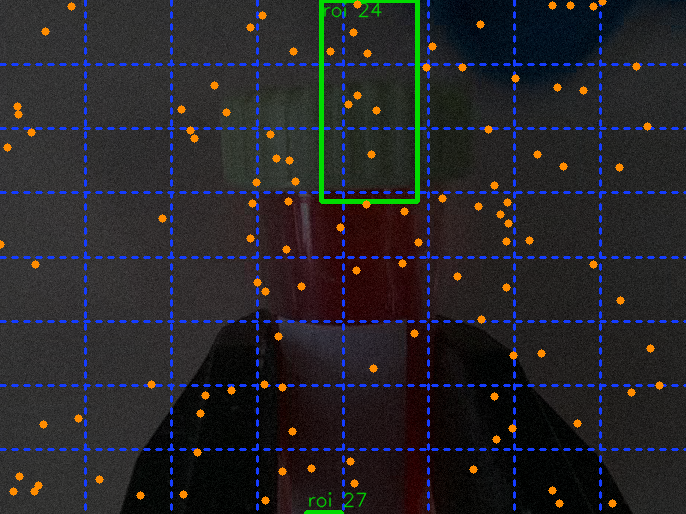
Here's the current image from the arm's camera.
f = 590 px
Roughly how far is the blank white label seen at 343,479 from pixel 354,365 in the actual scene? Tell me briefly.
approx 0.7 inches
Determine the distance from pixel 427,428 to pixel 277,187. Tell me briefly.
Somewhere around 1.7 inches.
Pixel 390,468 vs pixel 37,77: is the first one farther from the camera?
no
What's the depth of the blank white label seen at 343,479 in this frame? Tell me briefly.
Estimated at 3.3 inches.
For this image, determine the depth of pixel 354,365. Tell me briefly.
The depth is 3.2 inches.
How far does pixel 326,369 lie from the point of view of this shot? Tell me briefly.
Close to 3.2 inches.
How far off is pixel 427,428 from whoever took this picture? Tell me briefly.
3.6 inches, roughly.
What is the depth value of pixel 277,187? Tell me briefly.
Depth: 3.1 inches.
